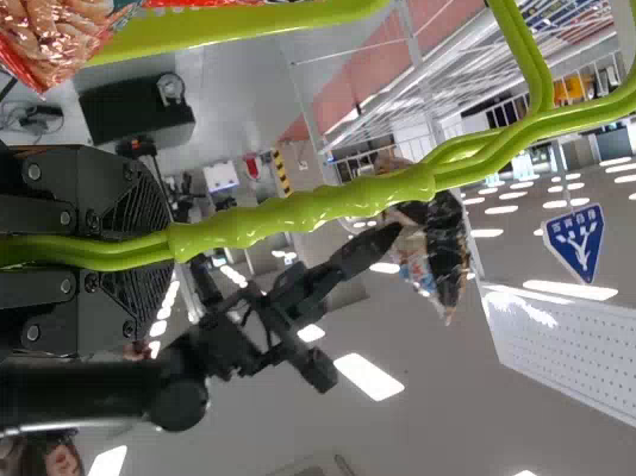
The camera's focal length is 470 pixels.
> In this picture, how far from the camera is the handle at (309, 207), in inches?
I'd estimate 6.6 inches.
> Along the viewing direction, how far away is the spot at pixel (66, 237), in inches?
The spot at pixel (66, 237) sits about 6.0 inches away.
> Find the depth of the spot at pixel (193, 389). (Unit: inches)
About 19.8 inches.
> From the camera, how far is the spot at pixel (472, 162), in inches?
6.9 inches.
